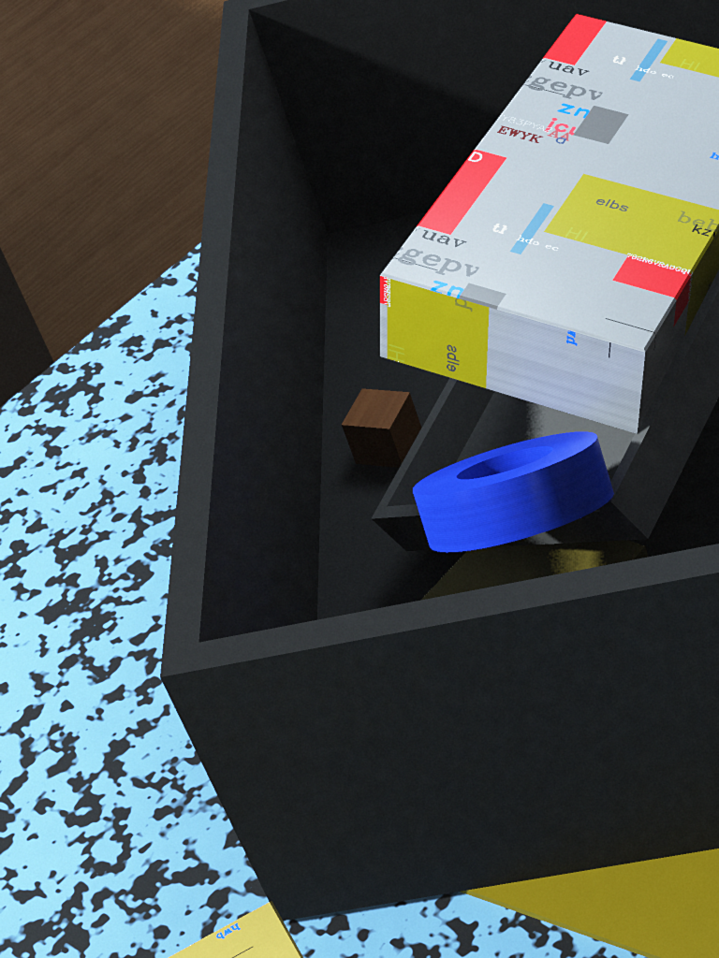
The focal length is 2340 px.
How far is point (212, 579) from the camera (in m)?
0.719
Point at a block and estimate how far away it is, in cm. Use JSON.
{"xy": [381, 428], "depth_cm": 89.1}
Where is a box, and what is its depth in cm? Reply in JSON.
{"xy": [572, 231], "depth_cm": 78.1}
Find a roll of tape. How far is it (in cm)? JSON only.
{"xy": [513, 492], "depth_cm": 71.6}
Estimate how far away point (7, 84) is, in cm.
279.6
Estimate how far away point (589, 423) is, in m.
0.818
